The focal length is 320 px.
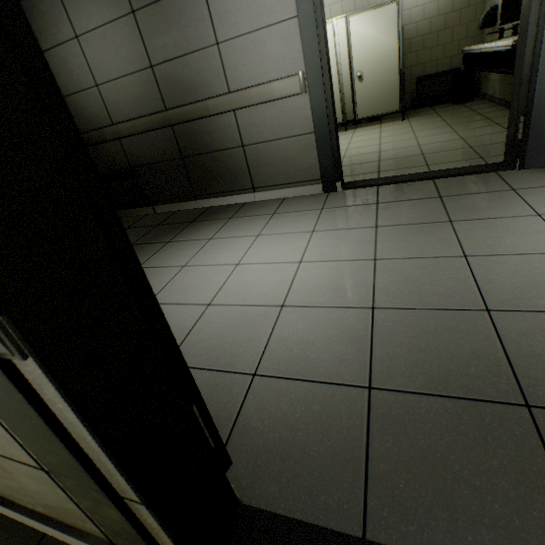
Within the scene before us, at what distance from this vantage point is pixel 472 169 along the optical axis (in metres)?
3.02

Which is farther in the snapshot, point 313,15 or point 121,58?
point 121,58

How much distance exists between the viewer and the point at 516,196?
95.3 inches

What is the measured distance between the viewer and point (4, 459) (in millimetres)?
805

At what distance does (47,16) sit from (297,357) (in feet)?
14.7

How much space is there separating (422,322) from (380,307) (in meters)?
0.21

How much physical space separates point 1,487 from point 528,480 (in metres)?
1.59

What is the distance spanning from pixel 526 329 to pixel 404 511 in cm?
93

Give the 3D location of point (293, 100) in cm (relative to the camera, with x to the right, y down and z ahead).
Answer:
(20, -171, 303)

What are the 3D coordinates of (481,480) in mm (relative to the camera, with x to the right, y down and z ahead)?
(599, 595, 974)

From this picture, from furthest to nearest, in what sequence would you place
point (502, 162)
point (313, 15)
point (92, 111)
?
1. point (92, 111)
2. point (502, 162)
3. point (313, 15)

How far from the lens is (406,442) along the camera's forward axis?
3.61 ft

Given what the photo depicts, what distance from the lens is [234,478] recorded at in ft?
3.63

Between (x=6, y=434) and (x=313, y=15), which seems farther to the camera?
(x=313, y=15)

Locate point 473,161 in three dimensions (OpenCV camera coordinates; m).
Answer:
(2.06, -1.16, 3.29)

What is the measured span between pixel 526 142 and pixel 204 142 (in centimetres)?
307

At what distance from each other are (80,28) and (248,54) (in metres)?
1.96

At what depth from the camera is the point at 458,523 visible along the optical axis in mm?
902

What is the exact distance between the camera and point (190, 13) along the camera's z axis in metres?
2.85

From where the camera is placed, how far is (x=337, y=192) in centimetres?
336

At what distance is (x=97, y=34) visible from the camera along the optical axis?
3.18 meters

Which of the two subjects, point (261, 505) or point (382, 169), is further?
point (382, 169)

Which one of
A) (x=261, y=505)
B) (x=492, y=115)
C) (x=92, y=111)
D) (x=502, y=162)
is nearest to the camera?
(x=261, y=505)
